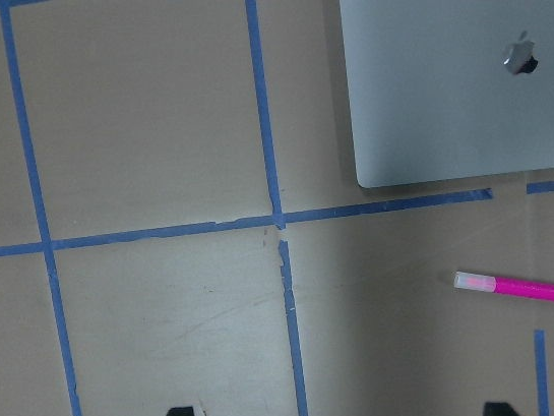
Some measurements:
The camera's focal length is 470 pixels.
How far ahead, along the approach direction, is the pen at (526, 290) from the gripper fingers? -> ~11.3 in
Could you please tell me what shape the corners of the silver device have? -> Rounded
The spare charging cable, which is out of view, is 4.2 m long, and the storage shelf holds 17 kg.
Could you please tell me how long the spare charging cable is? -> The spare charging cable is 4.2 m long.
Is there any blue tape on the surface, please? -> Yes, there is.
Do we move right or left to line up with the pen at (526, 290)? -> right
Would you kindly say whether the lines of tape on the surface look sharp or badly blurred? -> Fairly sharp
